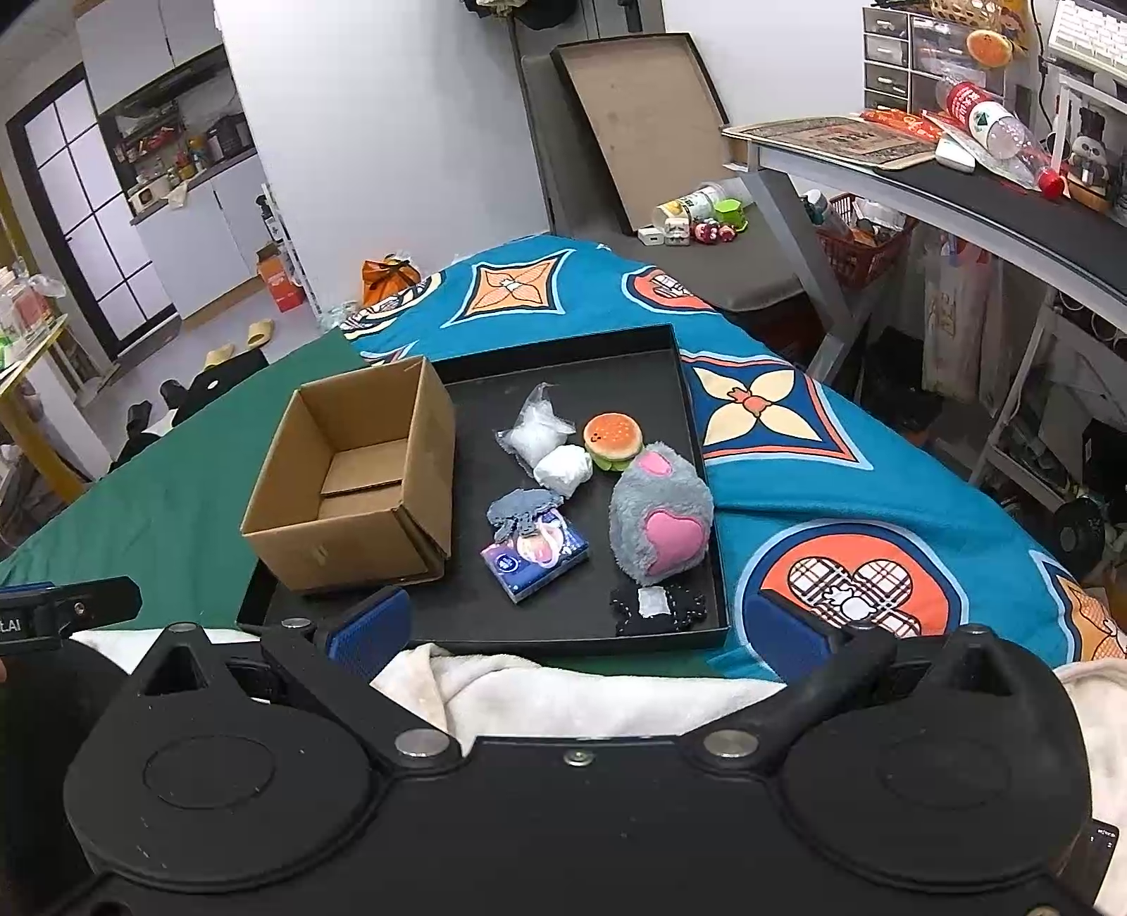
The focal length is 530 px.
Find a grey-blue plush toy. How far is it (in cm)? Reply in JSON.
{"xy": [663, 510], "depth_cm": 34.7}
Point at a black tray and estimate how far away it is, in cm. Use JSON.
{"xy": [620, 370], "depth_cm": 56.0}
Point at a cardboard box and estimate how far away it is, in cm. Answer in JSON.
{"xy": [350, 529], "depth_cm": 35.5}
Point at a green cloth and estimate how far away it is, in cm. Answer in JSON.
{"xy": [162, 523], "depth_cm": 55.5}
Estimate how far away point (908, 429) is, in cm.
73.9
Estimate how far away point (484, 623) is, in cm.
38.9
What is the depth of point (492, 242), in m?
1.819
